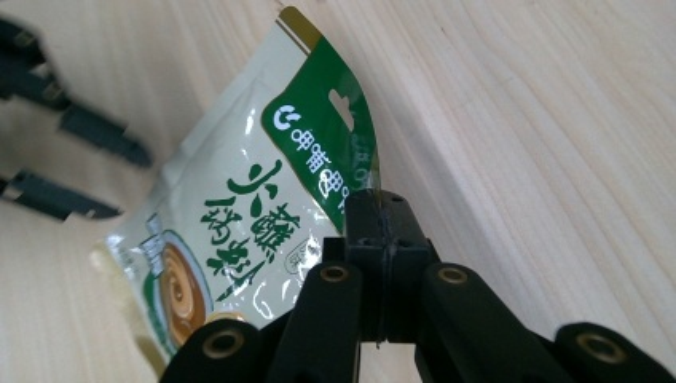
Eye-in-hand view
camera-to-point (440, 99) distance: 197 millimetres
point (327, 318) z distance from camera: 61 millimetres
depth at point (522, 185): 180 millimetres
nearest to cam (point (321, 18)|point (35, 59)): point (35, 59)
